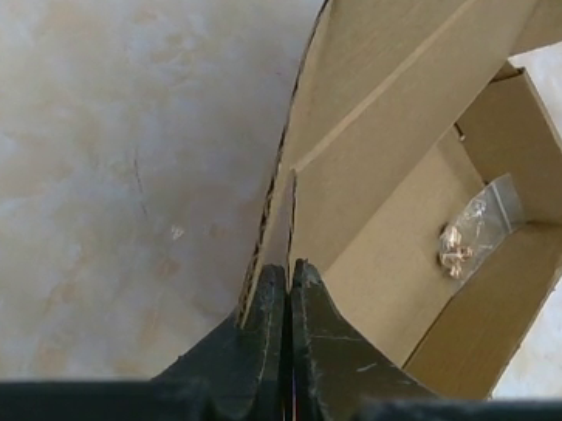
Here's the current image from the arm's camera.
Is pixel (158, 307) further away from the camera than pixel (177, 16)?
No.
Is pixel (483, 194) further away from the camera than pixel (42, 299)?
Yes.
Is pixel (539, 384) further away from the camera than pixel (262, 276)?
Yes.
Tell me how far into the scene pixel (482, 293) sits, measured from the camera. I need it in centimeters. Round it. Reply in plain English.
Pixel (482, 293) sits about 31 cm away.
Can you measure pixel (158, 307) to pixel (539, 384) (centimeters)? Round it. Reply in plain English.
Estimated: 21 cm.
